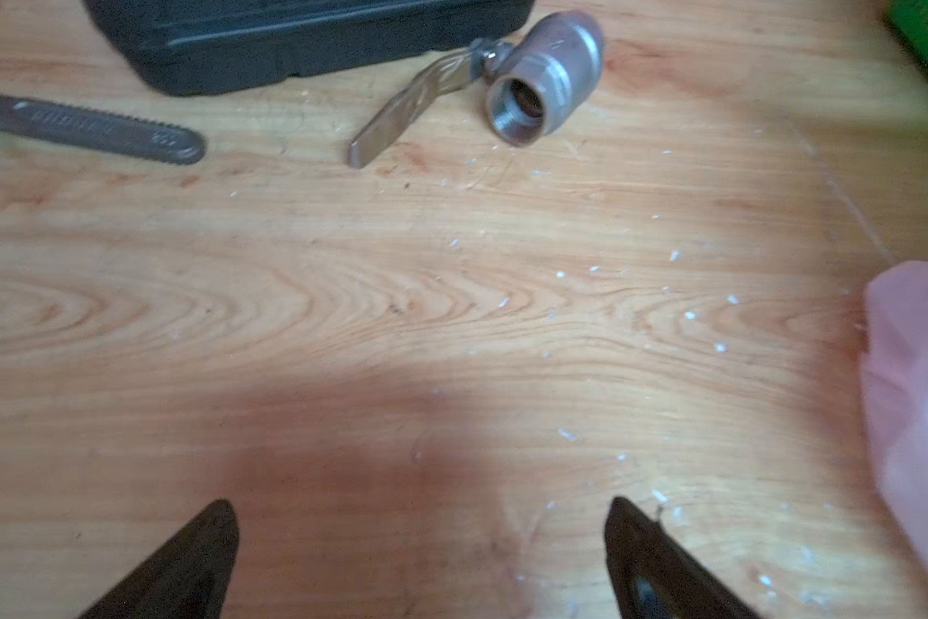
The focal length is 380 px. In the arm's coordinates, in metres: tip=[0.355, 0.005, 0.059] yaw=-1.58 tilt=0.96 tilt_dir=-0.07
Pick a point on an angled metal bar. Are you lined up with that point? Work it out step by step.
Angled metal bar: pixel (45, 125)
Spot straight below the gripper: (403, 519)
Gap right in the image ≈ -0.175 m
Gap up in the image ≈ 0.157 m
Image right, in the arm's axes = (cos(yaw), sin(yaw)) = (cos(-1.58), sin(-1.58)) = (-0.009, -1.000)
Image up, in the arm's axes = (-sin(yaw), cos(yaw)) = (1.000, -0.009)
Move = gap right × image right + gap up × image up = -0.175 × (-0.009, -1.000) + 0.157 × (1.000, -0.009) = (0.159, 0.174) m
Goal = tip + move = (0.355, 0.005) + (0.159, 0.174) = (0.514, 0.179) m
Length of the move = √(0.159² + 0.174²) = 0.236 m
Lined up (within 0.02 m)? 0.236 ≥ 0.02, so no
